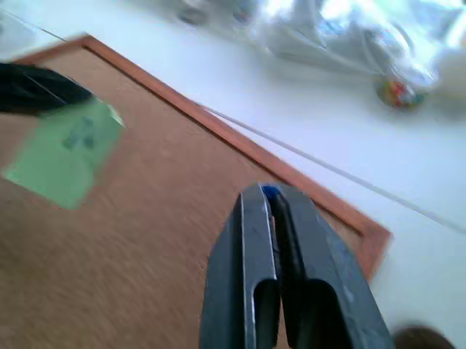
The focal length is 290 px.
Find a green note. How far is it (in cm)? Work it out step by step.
Location: (57, 163)
Endpoints: (39, 193), (92, 99)
Size in pixels = sqrt((92 - 39)^2 + (193 - 99)^2) = 108 px
True size ≈ 7.1 cm
Depth = focal length * true size / size in pixels = 290 * 7.1 / 108 = 19.1 cm
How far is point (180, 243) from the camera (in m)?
0.20
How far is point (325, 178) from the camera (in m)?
0.24
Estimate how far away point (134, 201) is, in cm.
21.3
